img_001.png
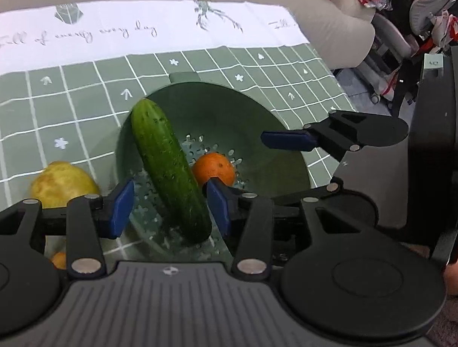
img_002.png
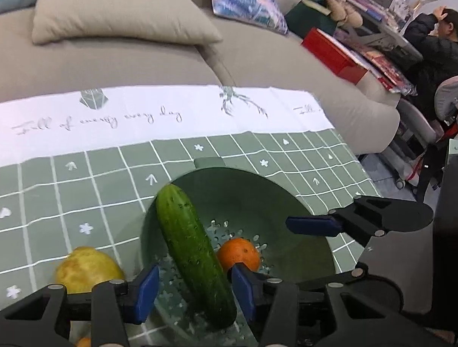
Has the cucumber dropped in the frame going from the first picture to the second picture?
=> yes
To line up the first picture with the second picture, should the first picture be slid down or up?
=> down
